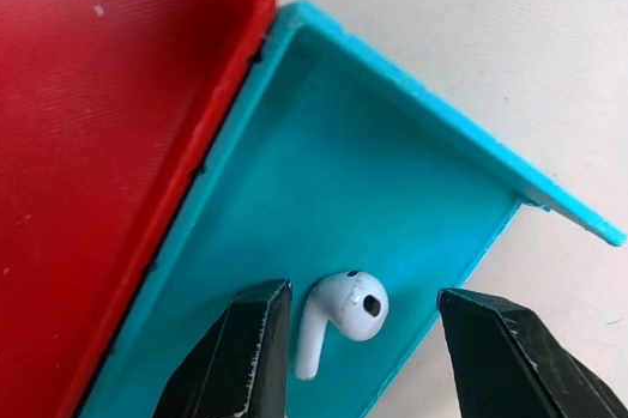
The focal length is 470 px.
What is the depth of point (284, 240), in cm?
10.0
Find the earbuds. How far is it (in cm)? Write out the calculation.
Pixel: (349, 312)
Endpoints: (297, 342), (382, 284)
Size in the image = sqrt((382 - 297)^2 + (342 - 284)^2) = 103 px
Real size: about 2.4 cm
Depth = focal length * real size / size in the image = 470 * 2.4 / 103 = 11.0 cm
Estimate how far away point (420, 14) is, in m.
0.093
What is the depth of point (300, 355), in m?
0.112
